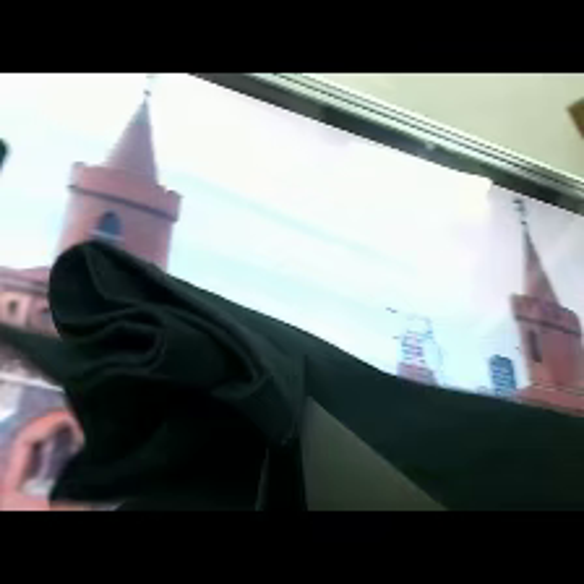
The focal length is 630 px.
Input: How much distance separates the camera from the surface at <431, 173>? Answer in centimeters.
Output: 101.7 centimeters.
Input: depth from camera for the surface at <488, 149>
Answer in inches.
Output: 42.9 inches.
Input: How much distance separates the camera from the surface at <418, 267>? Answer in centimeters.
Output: 91.6 centimeters.
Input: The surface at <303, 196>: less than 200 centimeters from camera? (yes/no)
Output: Yes.
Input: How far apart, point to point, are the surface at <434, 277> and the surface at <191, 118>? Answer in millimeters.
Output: 415 millimeters.
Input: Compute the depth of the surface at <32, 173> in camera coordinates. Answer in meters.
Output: 0.733 meters.
